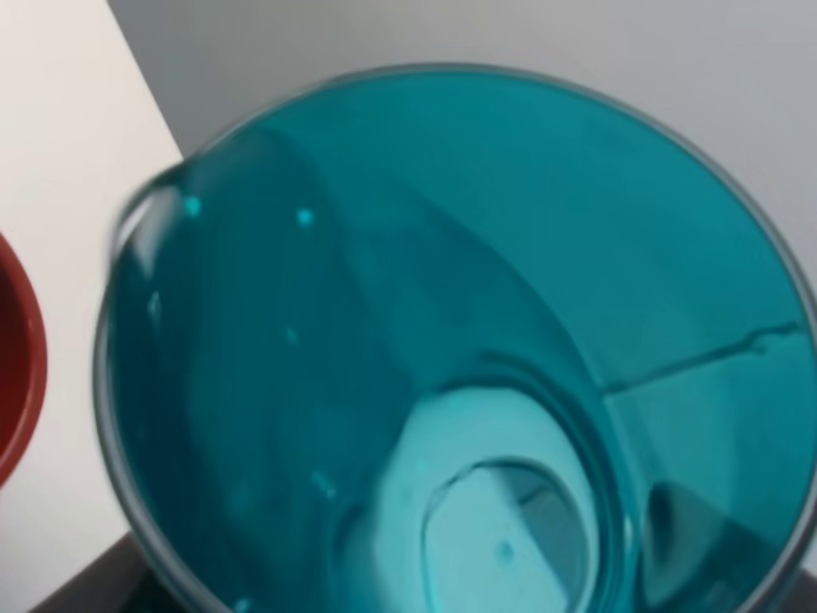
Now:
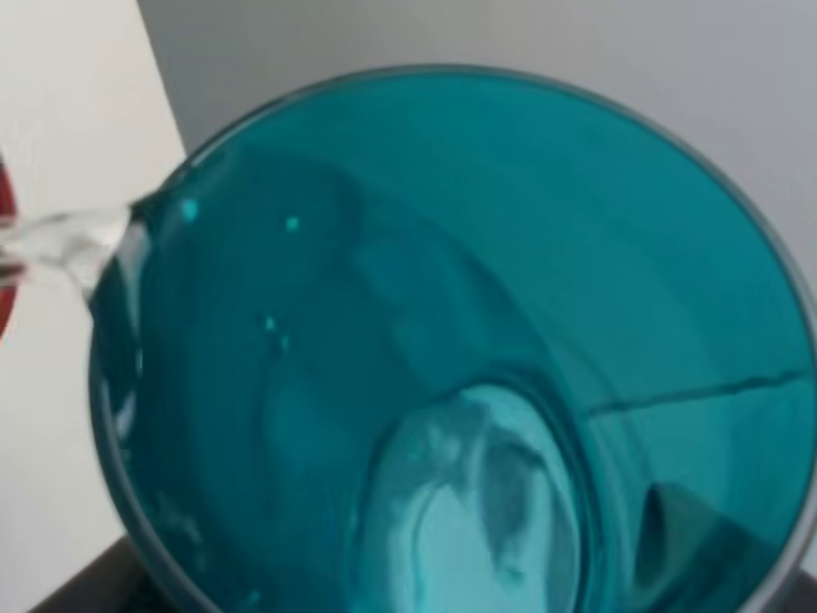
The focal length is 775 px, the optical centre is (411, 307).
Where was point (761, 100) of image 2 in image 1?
[751, 48]
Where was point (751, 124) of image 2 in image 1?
[746, 74]
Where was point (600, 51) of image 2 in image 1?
[582, 32]
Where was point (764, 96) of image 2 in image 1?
[753, 44]
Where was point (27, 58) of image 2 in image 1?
[40, 153]
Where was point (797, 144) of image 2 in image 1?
[796, 85]
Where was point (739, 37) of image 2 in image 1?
out of view
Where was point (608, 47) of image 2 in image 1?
[589, 27]
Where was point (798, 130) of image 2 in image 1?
[795, 71]
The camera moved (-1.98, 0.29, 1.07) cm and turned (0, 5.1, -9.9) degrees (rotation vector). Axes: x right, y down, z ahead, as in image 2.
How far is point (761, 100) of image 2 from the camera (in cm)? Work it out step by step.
Same point in image 1: (751, 48)
Lens distortion: small
Corrected for the turn = (751, 48) rotated by (0, -5.1, 9.9) degrees = (709, 112)
Parallax in x = 709 - 761 = -52 px
Pixels from centre = 709 - 411 = 298 px
Depth = (focal length * move right - pixels from centre * move ahead) / parallax = (775 * (-1.98) - 298 * 1.07) / (-52) = (-1534.5 - 318.86) / (-52) = -1853.36 / (-52) = 35.6 cm
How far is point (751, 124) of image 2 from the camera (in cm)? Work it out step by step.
Same point in image 1: (746, 74)
Lens distortion: small
Corrected for the turn = (746, 74) rotated by (0, -5.1, 9.9) degrees = (701, 135)
Parallax in x = 701 - 751 = -50 px
Pixels from centre = 701 - 411 = 290 px
Depth = (focal length * move right - pixels from centre * move ahead) / parallax = (775 * (-1.98) - 290 * 1.07) / (-50) = (-1534.5 - 310.3) / (-50) = -1844.8 / (-50) = 36.9 cm
